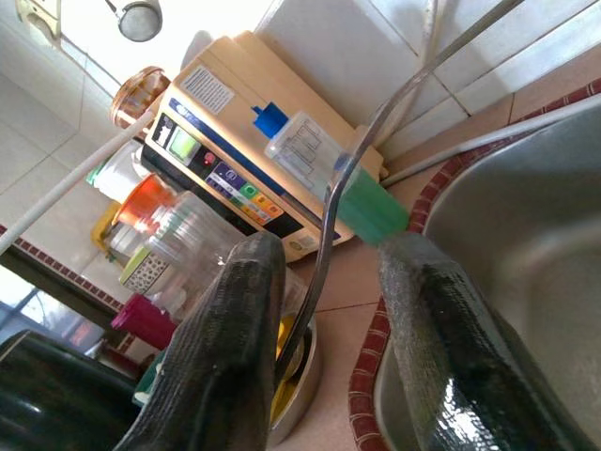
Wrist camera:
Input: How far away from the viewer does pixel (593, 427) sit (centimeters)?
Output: ~29.9cm.
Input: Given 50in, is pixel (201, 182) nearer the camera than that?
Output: Yes.
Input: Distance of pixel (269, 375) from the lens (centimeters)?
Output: ~6.6cm.
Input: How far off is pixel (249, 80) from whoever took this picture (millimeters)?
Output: ~433mm.
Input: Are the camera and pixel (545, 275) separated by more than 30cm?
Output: Yes.
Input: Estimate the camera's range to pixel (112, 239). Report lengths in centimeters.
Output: ~86.9cm.
